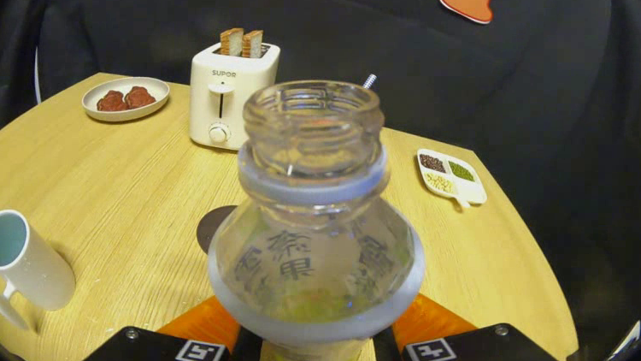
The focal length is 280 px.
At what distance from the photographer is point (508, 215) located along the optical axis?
1.607ft

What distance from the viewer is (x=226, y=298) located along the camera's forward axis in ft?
0.270

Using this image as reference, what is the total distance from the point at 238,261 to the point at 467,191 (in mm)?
491

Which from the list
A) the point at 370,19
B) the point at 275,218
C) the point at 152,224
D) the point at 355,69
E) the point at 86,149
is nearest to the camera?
the point at 275,218

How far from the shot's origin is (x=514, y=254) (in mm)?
385

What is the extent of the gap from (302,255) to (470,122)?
0.710 m

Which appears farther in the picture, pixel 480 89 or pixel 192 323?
pixel 480 89

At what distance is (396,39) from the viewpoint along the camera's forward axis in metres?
0.513

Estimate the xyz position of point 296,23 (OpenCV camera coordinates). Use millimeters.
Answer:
(-51, -376, 501)

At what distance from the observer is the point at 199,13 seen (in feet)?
1.610

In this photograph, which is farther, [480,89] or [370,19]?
[480,89]

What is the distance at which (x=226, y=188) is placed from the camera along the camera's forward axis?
355 mm

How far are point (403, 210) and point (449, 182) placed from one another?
0.467 ft

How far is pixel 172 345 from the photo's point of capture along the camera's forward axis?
0.222 feet

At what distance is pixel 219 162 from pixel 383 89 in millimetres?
414

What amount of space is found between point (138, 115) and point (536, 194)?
1126mm

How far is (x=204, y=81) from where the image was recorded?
33.7cm

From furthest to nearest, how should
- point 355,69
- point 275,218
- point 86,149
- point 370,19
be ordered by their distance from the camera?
point 355,69 → point 370,19 → point 86,149 → point 275,218

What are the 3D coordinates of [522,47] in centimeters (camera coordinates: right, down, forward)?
(50.8, -36.7, 48.3)

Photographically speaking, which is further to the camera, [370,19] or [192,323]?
[370,19]

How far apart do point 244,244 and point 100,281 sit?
0.783 feet

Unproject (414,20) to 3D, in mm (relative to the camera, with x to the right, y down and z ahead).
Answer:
(203, -385, 477)

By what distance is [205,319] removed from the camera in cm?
9.6
